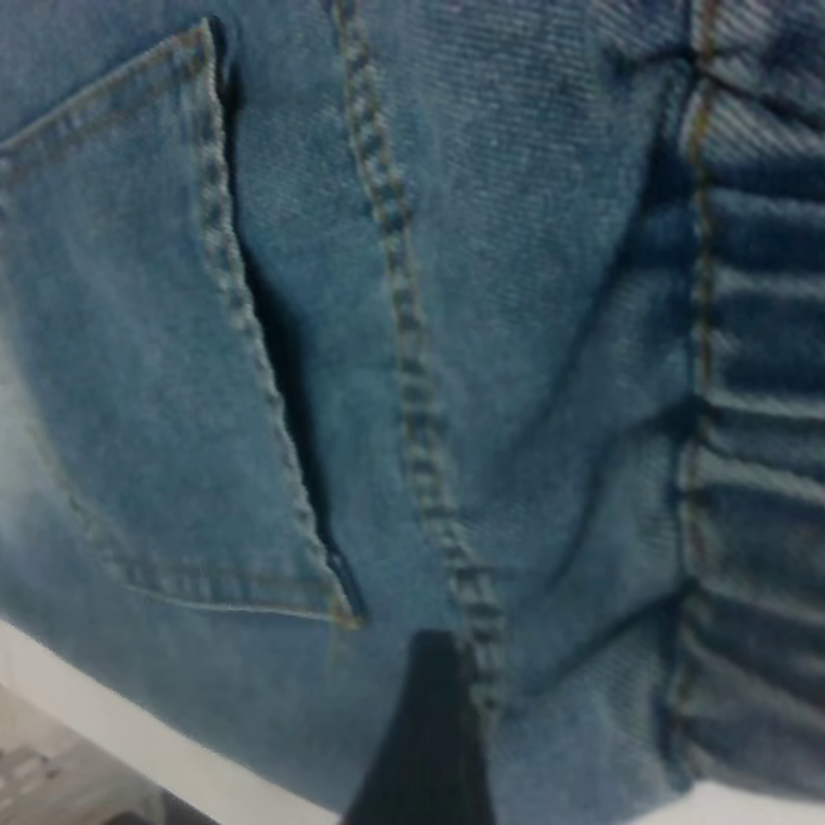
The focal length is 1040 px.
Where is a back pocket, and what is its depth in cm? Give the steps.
Pixel: (117, 296)
Opposite edges: (81, 91), (210, 606)
Size in pixels = sqrt((210 - 81)^2 + (606 - 91)^2) = 531 px
Actual size: about 12.4 cm
Depth = focal length * actual size / size in pixels = 1040 * 12.4 / 531 = 24.3 cm
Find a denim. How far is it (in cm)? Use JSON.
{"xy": [351, 327], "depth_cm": 18.1}
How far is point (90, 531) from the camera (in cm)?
29.7
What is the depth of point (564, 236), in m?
0.14
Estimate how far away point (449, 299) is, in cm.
15.9
